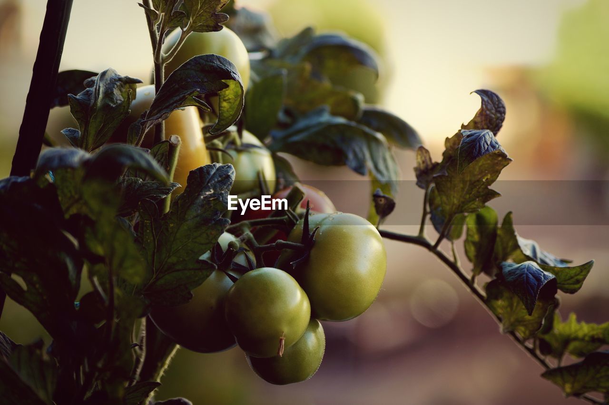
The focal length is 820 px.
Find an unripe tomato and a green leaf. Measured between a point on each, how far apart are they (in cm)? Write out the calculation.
Unripe tomato: at (201, 313), depth ≈ 41.1 cm
Green leaf: at (184, 234), depth ≈ 39.5 cm
Gap in the image plane ≈ 4.0 cm
Depth gap = 41.1 - 39.5 = 1.6 cm
Distance = sqrt(gap in the image plane^2 + depth gap^2) = sqrt(4.0^2 + 1.6^2) = 4.3 cm
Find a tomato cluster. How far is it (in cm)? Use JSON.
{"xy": [264, 291], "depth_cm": 38.7}
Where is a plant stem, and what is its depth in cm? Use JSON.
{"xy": [476, 293], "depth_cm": 52.9}
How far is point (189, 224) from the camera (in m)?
0.39
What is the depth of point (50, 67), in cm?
39.4
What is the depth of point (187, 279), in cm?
39.3
